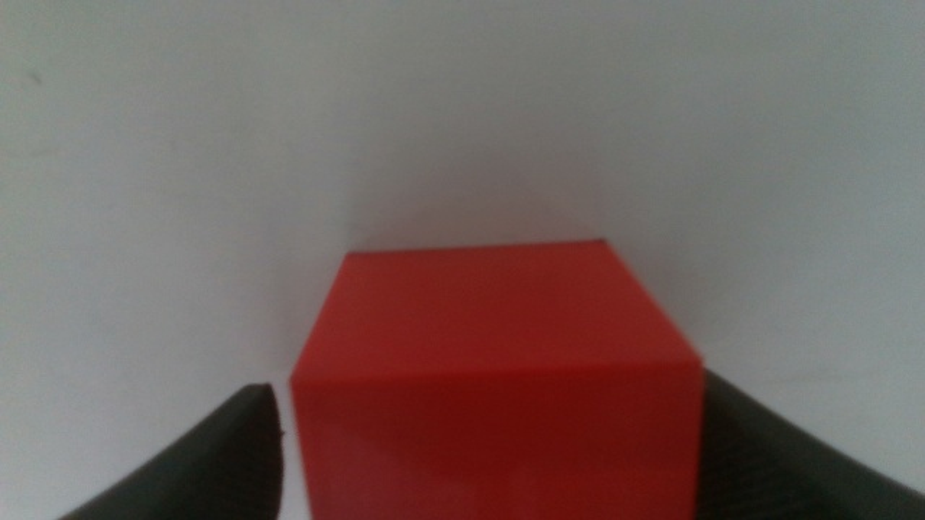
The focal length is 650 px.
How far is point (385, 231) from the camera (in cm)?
12.9
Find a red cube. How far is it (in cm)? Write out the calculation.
Location: (499, 373)
Edges: (291, 380), (701, 380)
Apparent size = 701 - 291 = 410 px
Real size: about 6.1 cm
Distance from the camera = focal length * real size / apparent size = 650 * 6.1 / 410 = 9.7 cm
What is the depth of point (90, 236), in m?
0.12
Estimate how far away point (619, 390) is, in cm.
9.7
